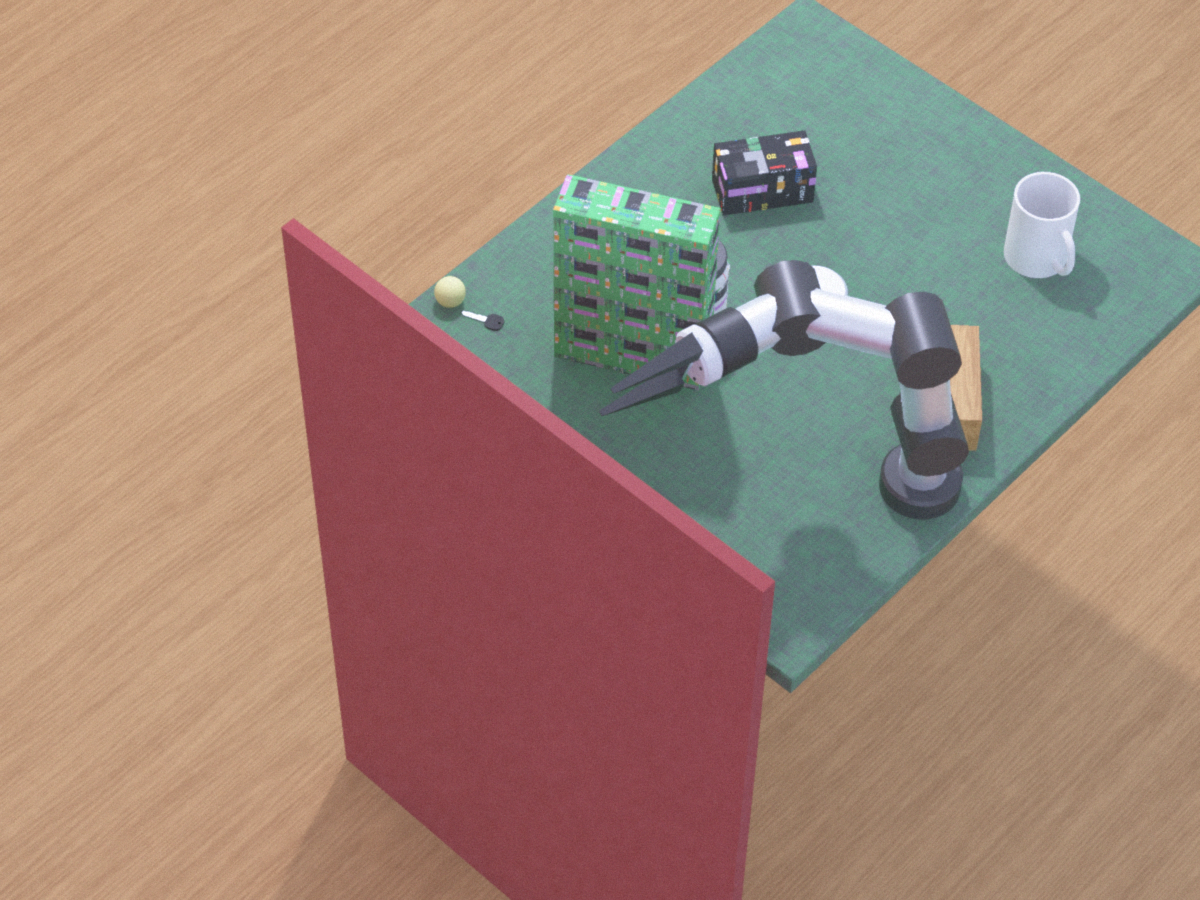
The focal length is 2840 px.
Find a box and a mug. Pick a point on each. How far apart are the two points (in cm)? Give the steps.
Box: at (764, 172), depth ≈ 368.7 cm
Mug: at (1042, 226), depth ≈ 359.9 cm
Offset in the image plane ≈ 35.6 cm
Depth offset = 368.7 - 359.9 = 8.8 cm
Distance = √(offset in the image plane² + depth offset²) = √(35.6² + 8.8²) = 36.7 cm
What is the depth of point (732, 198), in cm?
371.3
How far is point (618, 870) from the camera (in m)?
3.806
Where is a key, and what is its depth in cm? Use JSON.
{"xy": [488, 321], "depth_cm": 362.3}
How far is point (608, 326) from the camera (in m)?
3.513
